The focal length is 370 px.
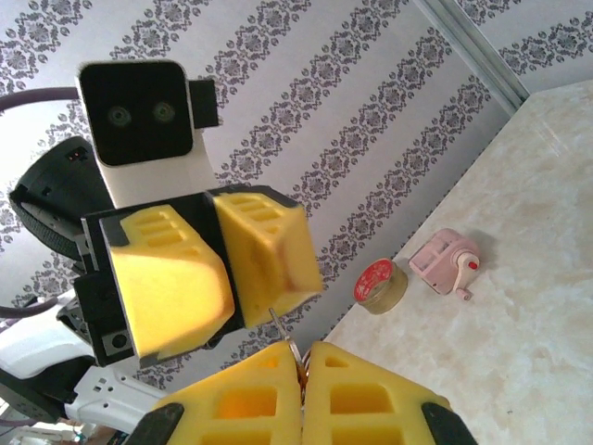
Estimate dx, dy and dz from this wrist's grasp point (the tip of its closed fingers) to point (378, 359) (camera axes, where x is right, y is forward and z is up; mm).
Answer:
(127, 474, -172)

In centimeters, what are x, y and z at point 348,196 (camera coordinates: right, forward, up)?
(10.9, 76.5, 6.3)

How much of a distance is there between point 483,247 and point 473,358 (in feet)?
0.60

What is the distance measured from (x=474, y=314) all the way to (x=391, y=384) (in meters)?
0.47

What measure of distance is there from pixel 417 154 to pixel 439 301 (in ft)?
1.17

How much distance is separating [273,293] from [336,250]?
2.216 ft

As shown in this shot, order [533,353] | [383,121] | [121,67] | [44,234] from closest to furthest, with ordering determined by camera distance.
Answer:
[121,67]
[44,234]
[533,353]
[383,121]

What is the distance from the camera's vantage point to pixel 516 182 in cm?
58.4

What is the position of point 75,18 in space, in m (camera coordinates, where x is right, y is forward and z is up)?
(-0.376, 0.613, 0.354)

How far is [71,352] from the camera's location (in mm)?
341

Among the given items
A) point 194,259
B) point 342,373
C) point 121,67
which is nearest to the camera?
point 342,373

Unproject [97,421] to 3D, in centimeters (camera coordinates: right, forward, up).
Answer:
(-23.6, 42.8, -23.1)

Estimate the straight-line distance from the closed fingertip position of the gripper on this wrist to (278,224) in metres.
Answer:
0.04

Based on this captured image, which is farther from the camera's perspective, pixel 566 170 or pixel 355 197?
pixel 355 197

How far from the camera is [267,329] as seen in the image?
77.7 cm

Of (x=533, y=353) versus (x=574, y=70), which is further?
(x=574, y=70)

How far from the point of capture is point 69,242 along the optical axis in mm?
241

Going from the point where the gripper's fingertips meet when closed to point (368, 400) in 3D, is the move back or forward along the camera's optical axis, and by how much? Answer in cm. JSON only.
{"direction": "back", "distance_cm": 2.2}

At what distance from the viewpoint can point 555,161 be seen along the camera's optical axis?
0.55 meters

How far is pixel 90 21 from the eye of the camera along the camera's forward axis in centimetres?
61.9

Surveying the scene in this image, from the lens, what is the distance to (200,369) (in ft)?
2.51

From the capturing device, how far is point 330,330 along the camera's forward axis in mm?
808

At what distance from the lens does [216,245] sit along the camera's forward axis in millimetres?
163

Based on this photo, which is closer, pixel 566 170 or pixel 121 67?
pixel 121 67

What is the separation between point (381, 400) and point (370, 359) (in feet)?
1.82

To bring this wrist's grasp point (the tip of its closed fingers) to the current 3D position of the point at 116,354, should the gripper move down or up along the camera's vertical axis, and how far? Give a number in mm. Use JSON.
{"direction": "down", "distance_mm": 22}

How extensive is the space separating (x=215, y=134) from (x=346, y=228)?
12.82 inches
